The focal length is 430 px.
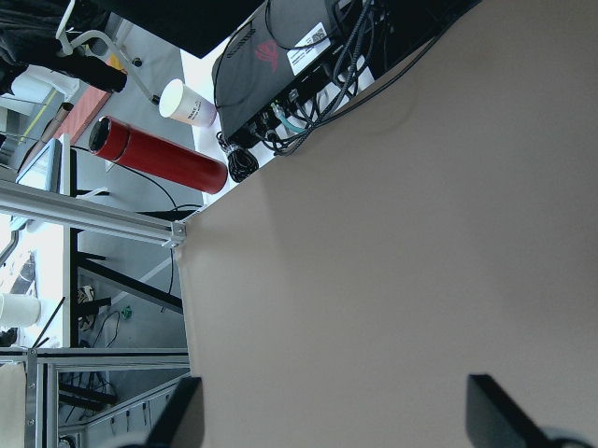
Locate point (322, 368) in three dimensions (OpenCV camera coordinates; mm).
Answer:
(27, 162, 496)

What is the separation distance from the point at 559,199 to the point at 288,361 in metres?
0.34

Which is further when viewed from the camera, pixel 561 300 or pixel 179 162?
pixel 179 162

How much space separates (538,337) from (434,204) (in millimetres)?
156

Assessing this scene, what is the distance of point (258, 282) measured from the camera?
0.59 metres

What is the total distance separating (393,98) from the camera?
0.51 metres

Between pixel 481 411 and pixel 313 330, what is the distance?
0.40 meters

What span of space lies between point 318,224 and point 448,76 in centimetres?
22.5

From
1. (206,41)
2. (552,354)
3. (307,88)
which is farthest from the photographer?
(307,88)

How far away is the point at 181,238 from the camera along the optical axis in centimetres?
71.1

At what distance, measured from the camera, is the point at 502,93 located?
42.9cm

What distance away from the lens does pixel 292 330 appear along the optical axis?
53.6 cm

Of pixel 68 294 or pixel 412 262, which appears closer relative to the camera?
pixel 412 262

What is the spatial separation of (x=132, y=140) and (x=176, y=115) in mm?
125

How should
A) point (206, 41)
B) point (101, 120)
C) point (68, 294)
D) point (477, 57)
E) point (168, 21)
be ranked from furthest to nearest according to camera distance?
point (68, 294) > point (101, 120) > point (206, 41) > point (168, 21) > point (477, 57)

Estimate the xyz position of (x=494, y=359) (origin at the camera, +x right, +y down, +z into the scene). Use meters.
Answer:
(0.167, 0.114, 0.372)

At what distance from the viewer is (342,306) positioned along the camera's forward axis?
494 millimetres

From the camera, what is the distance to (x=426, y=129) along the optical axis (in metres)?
0.47

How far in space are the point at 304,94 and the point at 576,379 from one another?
0.47m

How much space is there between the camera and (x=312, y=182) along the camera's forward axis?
56.7cm

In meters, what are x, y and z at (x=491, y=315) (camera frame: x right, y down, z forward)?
(0.169, 0.079, 0.383)

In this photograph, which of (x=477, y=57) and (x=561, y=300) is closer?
(x=561, y=300)

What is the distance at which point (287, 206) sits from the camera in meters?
0.59
